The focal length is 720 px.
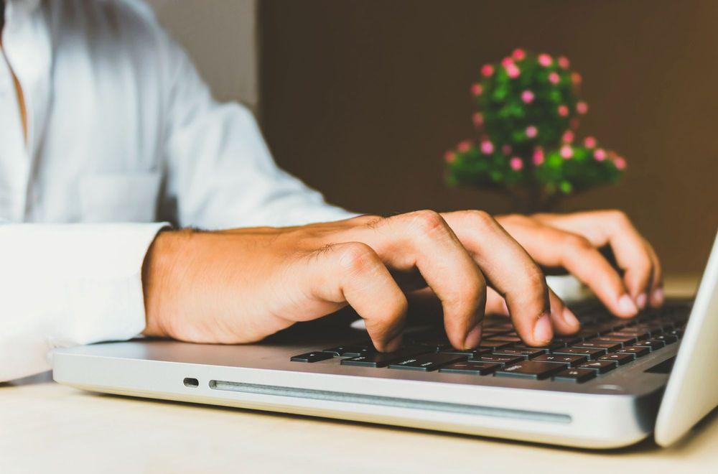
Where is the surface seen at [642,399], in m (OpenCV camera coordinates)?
(0.11, 0.06, 0.28)

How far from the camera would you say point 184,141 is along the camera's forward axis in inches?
41.3

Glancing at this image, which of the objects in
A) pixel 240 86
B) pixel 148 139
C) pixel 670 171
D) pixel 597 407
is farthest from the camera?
pixel 670 171

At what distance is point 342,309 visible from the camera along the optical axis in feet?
1.69

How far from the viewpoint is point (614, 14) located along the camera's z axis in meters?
2.17

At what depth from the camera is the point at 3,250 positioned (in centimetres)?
52

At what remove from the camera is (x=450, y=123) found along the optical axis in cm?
246

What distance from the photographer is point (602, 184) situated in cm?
145

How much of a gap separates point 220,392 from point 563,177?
1.12 meters

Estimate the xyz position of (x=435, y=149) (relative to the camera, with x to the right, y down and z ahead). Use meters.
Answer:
(0.26, -0.30, 2.48)

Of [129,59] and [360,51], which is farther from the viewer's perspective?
[360,51]

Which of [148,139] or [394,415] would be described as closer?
[394,415]

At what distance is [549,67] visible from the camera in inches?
57.8

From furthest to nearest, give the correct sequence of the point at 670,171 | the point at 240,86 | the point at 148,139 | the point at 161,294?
the point at 670,171 > the point at 240,86 > the point at 148,139 > the point at 161,294

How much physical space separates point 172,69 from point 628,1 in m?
1.59

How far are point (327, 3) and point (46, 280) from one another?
2215mm

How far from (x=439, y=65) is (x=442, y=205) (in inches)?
18.8

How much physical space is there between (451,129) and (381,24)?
0.44 m

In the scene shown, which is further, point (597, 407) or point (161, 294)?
point (161, 294)

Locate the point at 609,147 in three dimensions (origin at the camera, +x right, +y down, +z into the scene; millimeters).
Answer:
(762, -272, 2178)

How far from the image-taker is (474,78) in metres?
2.42

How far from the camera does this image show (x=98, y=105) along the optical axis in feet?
3.12

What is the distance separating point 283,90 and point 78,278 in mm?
2217
